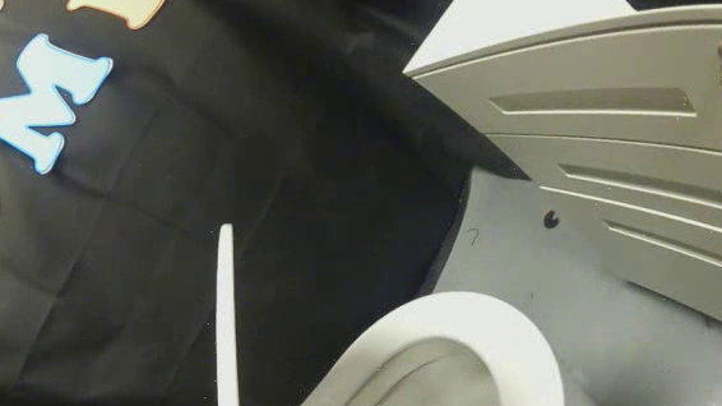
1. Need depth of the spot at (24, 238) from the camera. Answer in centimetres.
It's about 78 cm away.
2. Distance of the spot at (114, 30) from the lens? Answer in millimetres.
It's 916 mm away.
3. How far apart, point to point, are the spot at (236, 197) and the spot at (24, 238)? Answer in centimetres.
It comes to 56 cm.
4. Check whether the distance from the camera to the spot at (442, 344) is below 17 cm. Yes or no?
no
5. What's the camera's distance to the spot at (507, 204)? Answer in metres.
1.20 m from the camera.
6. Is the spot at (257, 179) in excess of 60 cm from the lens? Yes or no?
yes
